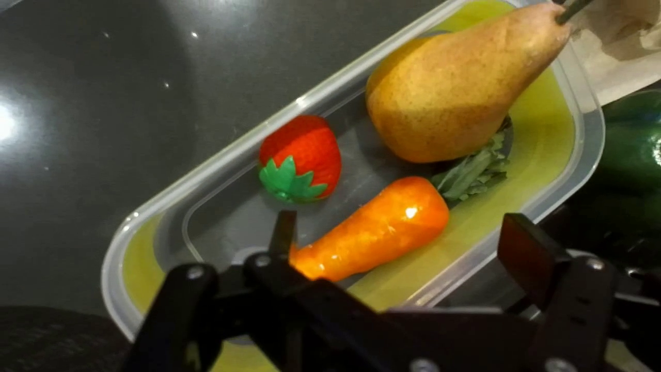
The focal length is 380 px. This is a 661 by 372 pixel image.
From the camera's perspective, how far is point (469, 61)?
0.154 m

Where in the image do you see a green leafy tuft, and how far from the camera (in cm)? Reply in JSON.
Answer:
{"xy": [473, 173], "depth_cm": 21.9}

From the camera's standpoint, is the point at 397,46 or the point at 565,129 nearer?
the point at 397,46

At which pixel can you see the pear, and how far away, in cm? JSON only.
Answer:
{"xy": [454, 93], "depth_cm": 16.0}

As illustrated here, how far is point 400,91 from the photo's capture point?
6.90 inches

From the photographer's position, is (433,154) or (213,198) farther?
(213,198)

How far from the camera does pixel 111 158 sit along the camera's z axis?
0.671 feet

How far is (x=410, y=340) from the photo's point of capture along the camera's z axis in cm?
7.5

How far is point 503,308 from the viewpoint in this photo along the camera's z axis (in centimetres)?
27.1

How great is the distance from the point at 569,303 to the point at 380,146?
0.155 metres

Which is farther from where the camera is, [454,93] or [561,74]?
[561,74]

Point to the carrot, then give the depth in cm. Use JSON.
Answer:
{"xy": [381, 228], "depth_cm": 19.7}

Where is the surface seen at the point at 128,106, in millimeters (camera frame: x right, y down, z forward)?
(-109, -43, 204)

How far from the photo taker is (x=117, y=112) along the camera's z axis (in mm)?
203

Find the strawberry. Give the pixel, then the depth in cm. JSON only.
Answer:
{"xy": [308, 147], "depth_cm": 18.0}

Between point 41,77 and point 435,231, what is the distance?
8.58 inches

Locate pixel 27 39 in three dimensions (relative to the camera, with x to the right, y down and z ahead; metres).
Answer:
(-0.152, -0.074, 0.190)

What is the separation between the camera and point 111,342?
21.6 centimetres

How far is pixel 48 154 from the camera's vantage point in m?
0.198

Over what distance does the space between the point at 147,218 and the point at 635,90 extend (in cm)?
26.3

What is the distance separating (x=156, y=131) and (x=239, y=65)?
59 millimetres
